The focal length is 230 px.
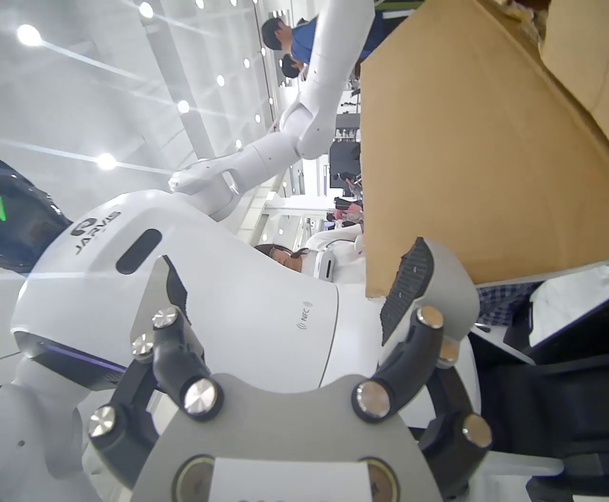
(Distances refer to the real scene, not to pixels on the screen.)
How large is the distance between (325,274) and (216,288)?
0.655 meters

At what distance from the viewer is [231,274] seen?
30.8 centimetres

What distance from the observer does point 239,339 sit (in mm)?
270

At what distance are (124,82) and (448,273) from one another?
4.570 meters

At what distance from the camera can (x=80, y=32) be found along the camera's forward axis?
8.094 feet

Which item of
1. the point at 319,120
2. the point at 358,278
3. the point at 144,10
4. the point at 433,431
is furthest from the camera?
the point at 144,10

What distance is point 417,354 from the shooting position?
64 mm

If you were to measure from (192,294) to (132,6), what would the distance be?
4797mm

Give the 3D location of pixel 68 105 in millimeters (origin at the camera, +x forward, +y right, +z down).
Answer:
(2612, -2836, -1703)

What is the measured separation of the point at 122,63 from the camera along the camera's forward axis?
3.006 metres

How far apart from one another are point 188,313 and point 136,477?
0.231m

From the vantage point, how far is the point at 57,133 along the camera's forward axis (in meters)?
2.586

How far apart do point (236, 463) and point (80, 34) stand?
4472 mm

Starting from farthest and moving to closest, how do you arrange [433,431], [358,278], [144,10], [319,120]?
[144,10]
[358,278]
[319,120]
[433,431]

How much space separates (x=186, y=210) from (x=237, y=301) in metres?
0.159

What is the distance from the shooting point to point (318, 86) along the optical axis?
0.417 m

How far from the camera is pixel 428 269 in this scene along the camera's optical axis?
0.083 m

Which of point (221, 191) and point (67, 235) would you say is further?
point (221, 191)

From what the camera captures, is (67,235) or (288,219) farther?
(288,219)

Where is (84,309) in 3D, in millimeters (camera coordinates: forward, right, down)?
(232, -226, 75)

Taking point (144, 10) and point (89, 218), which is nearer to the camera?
point (89, 218)

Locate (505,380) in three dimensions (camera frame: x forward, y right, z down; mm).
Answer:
(421, 440, 291)

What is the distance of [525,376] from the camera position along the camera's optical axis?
1.300 ft
